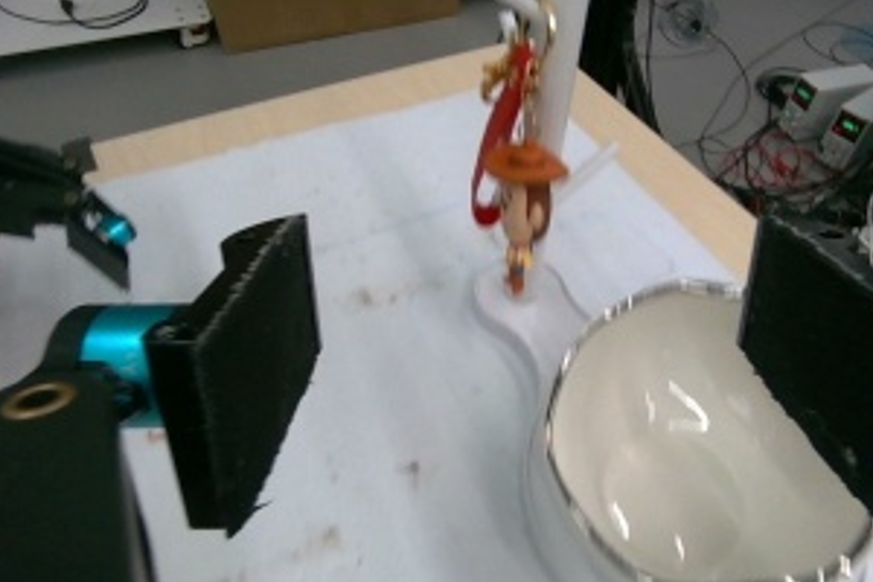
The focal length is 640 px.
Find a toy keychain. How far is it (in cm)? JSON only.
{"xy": [519, 164], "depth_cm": 26.7}
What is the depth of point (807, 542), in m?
0.240
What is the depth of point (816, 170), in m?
1.573
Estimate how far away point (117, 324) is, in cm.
8.1
